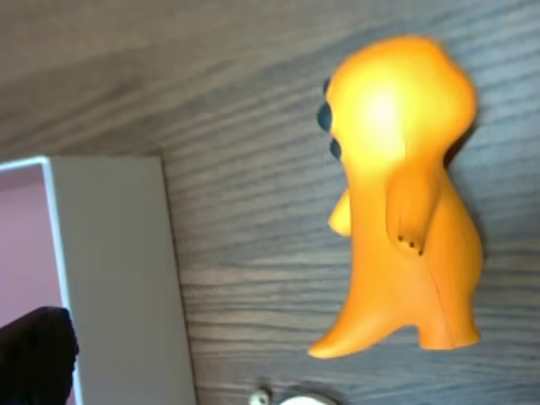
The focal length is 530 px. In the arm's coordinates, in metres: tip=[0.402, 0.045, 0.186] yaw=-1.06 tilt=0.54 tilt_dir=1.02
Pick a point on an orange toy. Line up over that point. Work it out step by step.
Orange toy: at (398, 113)
Where the gripper would land: (404, 245)
Gap right in the picture ≈ -0.006 m
Gap up in the picture ≈ 0.054 m
Picture right, in the arm's axes = (cos(yaw), sin(yaw)) = (cos(-1.06), sin(-1.06)) = (0.489, -0.872)
Picture up, in the arm's axes = (-sin(yaw), cos(yaw)) = (0.872, 0.489)
Move = gap right × picture right + gap up × picture up = -0.006 × (0.489, -0.872) + 0.054 × (0.872, 0.489) = (0.044, 0.032) m
New position = tip + move = (0.402, 0.045) + (0.044, 0.032) = (0.446, 0.077) m
Distance to move = √(0.044² + 0.032²) = 0.054 m
Lined up to begin with (within 0.02 m)? 0.054 ≥ 0.02, so no
